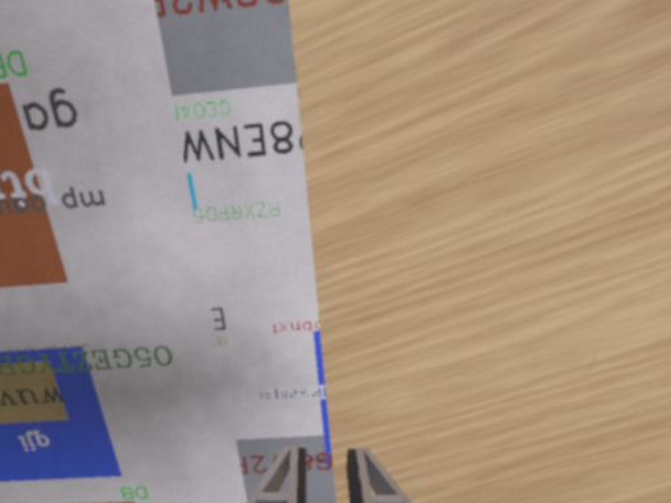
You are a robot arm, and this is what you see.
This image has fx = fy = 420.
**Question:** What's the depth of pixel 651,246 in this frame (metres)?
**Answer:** I'd estimate 0.152 m.

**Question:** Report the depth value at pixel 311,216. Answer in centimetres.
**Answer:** I'd say 14.3 cm.

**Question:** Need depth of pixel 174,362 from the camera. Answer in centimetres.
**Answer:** It's 16.1 cm away.

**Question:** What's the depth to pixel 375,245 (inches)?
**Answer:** Roughly 5.8 in from the viewpoint.

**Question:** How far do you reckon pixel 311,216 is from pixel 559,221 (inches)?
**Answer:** Around 3.3 in.

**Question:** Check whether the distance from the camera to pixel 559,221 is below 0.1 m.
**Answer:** Nope.

